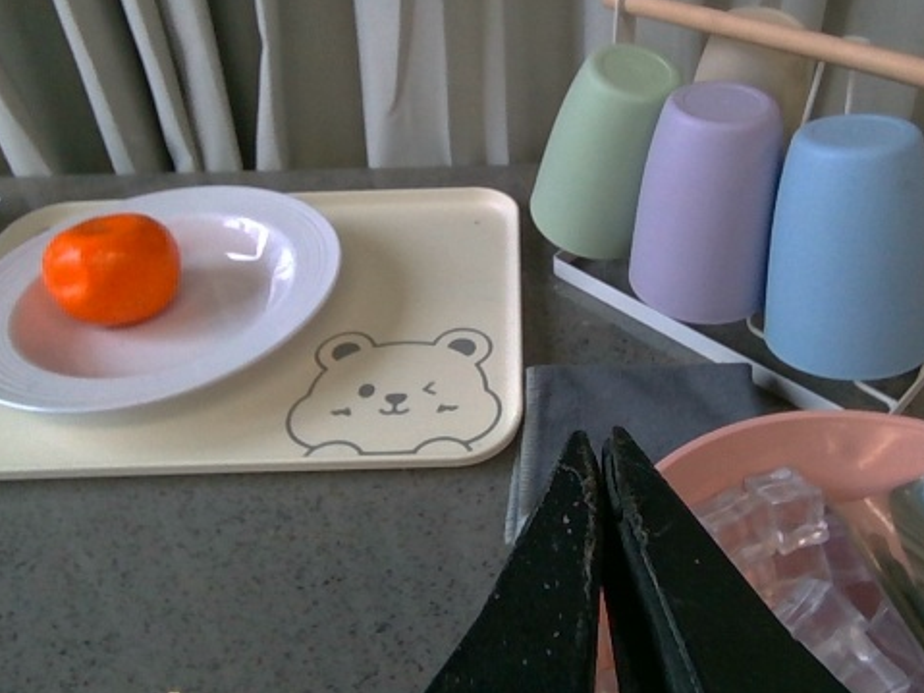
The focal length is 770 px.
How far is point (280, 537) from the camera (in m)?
0.353
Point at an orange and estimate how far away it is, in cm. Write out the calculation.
Location: (114, 265)
Endpoints: (111, 215), (111, 325)
Span in the image = 325 - 215 = 110 px
Physical span ≈ 6.6 cm
Depth = focal length * physical span / span in the image = 770 * 6.6 / 110 = 46.2 cm
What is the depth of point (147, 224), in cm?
46.5
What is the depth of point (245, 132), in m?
0.651
